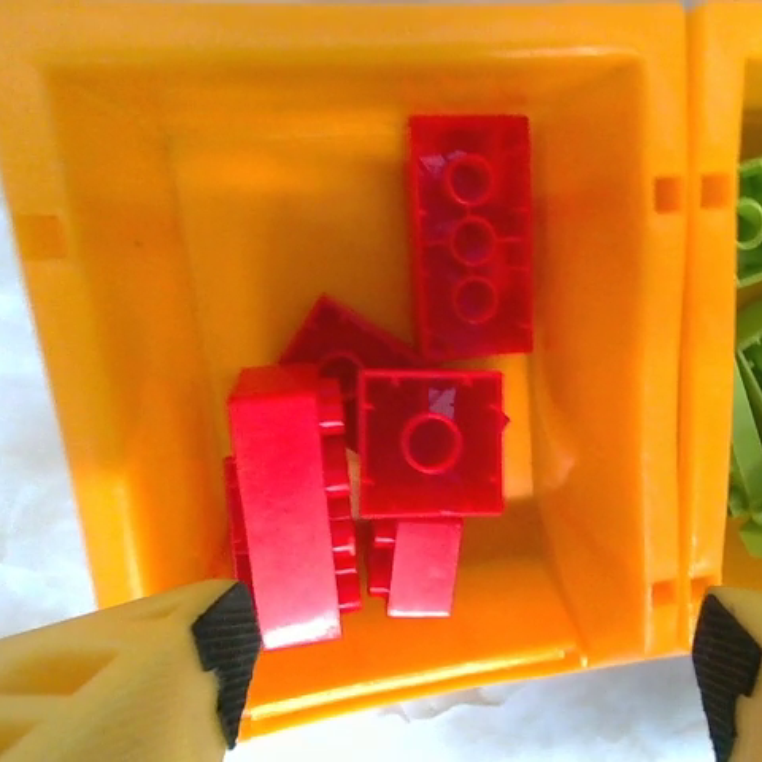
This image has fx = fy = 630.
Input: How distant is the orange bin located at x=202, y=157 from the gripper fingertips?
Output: 14.0 centimetres
